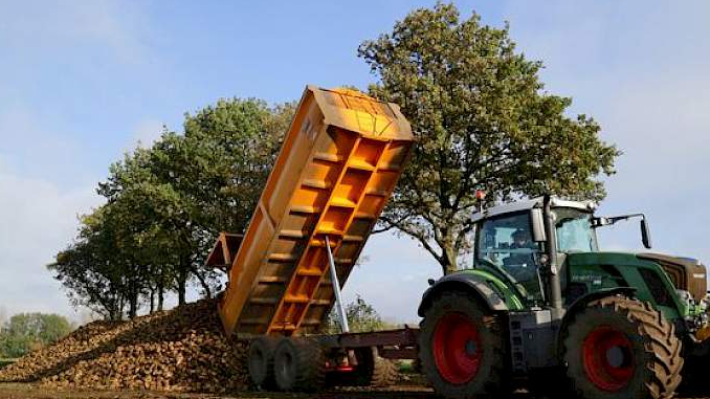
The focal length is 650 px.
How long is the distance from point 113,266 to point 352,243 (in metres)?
25.2

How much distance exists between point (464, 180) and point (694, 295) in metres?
9.67

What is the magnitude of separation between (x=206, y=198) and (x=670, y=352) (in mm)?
22296

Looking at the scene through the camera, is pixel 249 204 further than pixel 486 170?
Yes

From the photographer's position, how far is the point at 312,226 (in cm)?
1109

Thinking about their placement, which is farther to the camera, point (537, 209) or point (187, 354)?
point (187, 354)

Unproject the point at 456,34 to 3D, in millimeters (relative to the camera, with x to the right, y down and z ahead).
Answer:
(2685, -4392, 17105)

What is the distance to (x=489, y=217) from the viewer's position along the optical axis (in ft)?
29.4

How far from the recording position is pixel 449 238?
17381 mm

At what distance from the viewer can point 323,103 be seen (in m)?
10.1

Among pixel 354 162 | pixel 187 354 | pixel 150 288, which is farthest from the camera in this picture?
pixel 150 288

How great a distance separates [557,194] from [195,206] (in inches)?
587

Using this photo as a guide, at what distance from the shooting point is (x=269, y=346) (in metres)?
11.5

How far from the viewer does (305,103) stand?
10600mm

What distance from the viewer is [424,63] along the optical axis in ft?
55.9

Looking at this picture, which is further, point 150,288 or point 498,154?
point 150,288

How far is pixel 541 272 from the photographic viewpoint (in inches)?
318

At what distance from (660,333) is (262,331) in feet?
25.6

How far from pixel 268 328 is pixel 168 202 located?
15118 millimetres

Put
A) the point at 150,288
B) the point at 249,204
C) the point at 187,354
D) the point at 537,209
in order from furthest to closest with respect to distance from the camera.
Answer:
1. the point at 150,288
2. the point at 249,204
3. the point at 187,354
4. the point at 537,209

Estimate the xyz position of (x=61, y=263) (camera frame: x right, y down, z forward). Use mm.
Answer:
(-17073, 3713, 38622)

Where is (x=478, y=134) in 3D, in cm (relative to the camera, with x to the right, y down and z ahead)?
(317, -167, 1656)

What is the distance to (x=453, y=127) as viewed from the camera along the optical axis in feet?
53.4
